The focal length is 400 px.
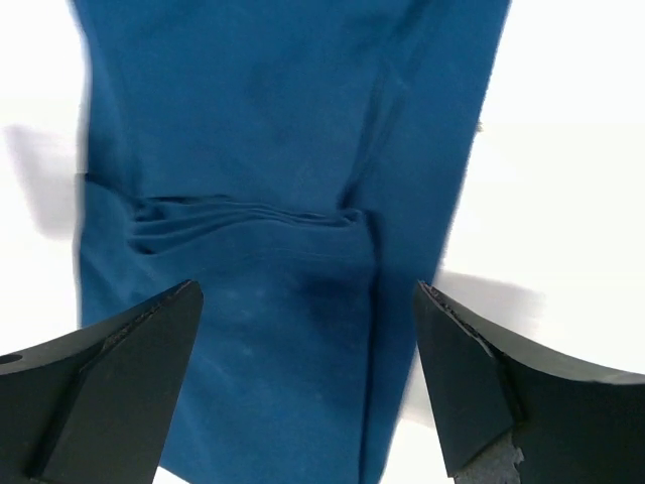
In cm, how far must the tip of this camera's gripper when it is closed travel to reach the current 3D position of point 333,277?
5.4

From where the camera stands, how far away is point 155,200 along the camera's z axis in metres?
0.234

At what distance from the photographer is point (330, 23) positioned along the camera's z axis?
0.590 ft

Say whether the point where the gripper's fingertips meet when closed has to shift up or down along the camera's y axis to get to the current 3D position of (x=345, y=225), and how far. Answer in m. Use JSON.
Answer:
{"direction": "up", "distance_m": 0.028}

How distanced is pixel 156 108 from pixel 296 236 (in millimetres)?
114

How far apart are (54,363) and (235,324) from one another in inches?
6.11

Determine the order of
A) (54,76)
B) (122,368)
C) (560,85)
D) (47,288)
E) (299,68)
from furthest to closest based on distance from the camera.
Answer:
(47,288)
(54,76)
(299,68)
(560,85)
(122,368)

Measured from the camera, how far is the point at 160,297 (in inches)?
4.83

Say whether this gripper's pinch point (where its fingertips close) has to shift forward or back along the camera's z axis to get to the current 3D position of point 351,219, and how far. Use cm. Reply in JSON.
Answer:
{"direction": "forward", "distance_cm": 4.4}

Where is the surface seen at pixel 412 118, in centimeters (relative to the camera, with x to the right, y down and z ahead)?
(4.1, -5.9, 18.0)

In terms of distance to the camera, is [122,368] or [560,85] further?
[560,85]

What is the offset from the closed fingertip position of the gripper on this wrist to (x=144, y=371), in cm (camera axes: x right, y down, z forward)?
(-4.1, 1.6, -4.6)

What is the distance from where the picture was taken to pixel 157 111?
225mm

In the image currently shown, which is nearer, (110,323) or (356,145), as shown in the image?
(110,323)

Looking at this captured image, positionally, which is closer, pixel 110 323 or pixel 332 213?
pixel 110 323

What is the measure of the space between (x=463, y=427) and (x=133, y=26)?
255 mm

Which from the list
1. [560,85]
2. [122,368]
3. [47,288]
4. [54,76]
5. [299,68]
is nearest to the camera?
[122,368]

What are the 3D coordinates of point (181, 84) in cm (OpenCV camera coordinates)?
(-7.8, -9.1, 21.7)

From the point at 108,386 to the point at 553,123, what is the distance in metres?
0.180

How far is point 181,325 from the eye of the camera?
0.130 m

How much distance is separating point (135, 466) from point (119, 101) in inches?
8.24

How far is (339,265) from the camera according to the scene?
0.654 feet

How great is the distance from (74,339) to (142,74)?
0.188 meters

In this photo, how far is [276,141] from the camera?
200mm

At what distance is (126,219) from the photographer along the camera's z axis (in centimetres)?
24.0

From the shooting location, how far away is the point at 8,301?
0.338 m

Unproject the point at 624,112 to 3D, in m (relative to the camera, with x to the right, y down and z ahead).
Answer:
(0.117, -0.053, 0.151)
